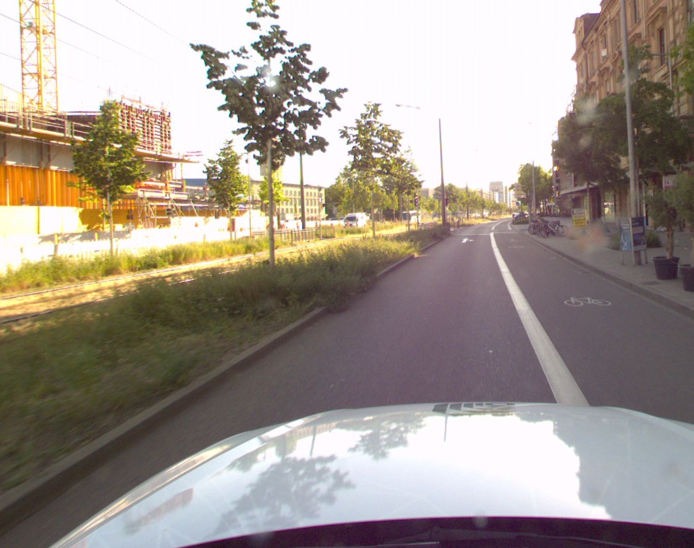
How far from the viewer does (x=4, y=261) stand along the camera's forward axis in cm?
1871

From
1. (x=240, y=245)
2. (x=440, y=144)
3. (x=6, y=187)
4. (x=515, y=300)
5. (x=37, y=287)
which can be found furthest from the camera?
(x=440, y=144)

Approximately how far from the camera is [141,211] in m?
43.7

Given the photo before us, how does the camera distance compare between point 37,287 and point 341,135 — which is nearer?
point 37,287

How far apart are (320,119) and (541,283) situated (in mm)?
5875

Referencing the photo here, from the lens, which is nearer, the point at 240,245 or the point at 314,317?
the point at 314,317

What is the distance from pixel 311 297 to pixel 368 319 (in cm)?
145

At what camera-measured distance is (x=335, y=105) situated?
9681 millimetres

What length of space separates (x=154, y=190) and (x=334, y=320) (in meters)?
38.8

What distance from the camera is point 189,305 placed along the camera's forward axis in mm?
8412

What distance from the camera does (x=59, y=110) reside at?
51559 mm

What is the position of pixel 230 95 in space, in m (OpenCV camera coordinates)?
(-2.09, -3.34, 9.93)

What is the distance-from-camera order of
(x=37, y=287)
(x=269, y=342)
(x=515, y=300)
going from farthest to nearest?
(x=37, y=287) > (x=515, y=300) > (x=269, y=342)

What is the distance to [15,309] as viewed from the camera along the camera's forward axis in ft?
40.5

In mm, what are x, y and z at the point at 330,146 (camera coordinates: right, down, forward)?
(-256, -2372, 9652)

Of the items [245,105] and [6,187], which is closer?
[245,105]

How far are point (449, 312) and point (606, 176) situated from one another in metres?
20.2

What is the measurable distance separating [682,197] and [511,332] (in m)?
4.53

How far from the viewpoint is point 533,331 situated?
6.36m

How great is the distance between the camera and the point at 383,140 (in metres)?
18.7

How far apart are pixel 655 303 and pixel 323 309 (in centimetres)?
550

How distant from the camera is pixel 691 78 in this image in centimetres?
812

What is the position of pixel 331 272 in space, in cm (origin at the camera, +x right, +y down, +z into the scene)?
(-19, -3, 930)
